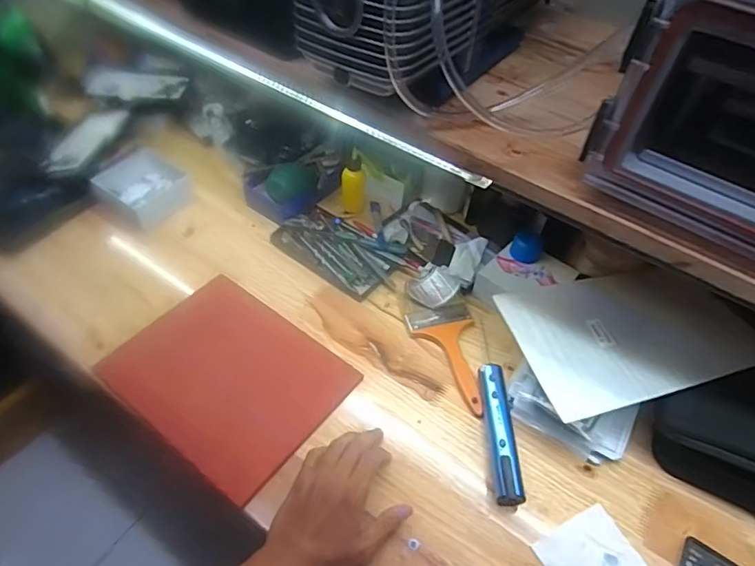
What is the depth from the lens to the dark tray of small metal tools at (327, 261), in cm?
73.7
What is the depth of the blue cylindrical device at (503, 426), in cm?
57.1
